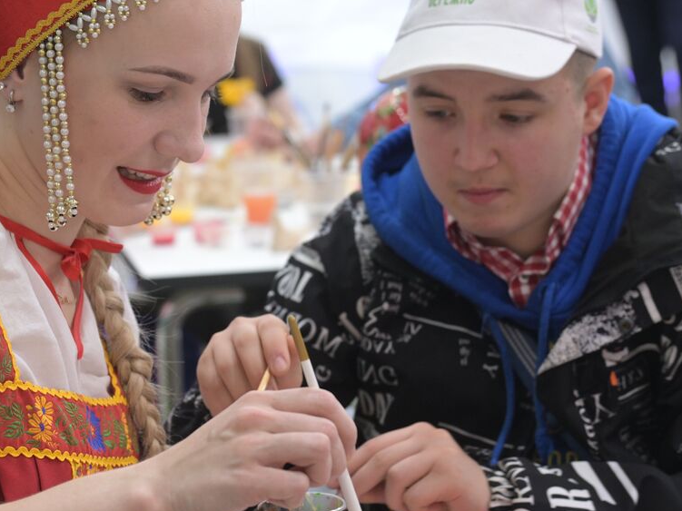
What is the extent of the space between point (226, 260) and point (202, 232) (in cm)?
21

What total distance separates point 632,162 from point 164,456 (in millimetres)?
1028

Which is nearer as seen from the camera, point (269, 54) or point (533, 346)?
point (533, 346)

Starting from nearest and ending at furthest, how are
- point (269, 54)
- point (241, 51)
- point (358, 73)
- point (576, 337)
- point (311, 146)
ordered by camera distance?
point (576, 337)
point (311, 146)
point (241, 51)
point (269, 54)
point (358, 73)

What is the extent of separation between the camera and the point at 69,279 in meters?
1.55

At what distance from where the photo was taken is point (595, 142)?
203 cm

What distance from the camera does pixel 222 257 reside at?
11.4ft

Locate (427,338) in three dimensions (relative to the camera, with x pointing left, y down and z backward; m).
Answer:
(-0.13, 0.13, -2.00)

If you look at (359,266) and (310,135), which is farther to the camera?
(310,135)

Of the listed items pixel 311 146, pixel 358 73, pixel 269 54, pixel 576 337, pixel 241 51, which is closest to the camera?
pixel 576 337

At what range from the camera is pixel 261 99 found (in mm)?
4894

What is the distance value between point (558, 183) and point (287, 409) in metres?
0.83

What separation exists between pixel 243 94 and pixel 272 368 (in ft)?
11.1

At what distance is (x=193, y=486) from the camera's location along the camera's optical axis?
1.15 meters

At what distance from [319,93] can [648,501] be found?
6.76 m

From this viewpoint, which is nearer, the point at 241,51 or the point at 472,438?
the point at 472,438

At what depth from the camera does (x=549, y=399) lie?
1896mm

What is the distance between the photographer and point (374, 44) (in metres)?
9.01

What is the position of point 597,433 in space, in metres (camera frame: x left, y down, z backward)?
(-0.36, 0.25, -1.89)

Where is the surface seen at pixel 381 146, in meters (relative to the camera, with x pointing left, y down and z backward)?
(-0.07, -0.18, -2.16)

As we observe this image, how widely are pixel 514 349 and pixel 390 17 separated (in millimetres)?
7865

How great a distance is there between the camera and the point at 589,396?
6.20 feet

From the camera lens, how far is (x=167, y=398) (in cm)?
189
